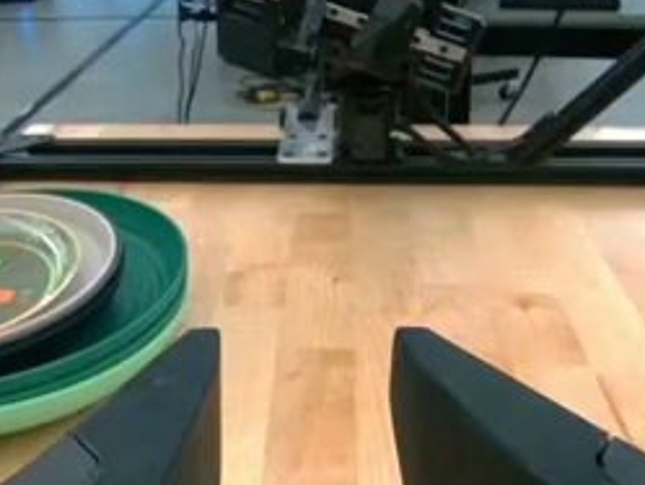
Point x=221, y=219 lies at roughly 74 centimetres from the camera.
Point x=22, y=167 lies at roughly 82 centimetres from the camera.
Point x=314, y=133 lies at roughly 82 centimetres from the camera.
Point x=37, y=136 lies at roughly 88 centimetres from the camera.
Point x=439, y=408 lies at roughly 9 centimetres from the camera.
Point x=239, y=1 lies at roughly 61 centimetres from the camera.
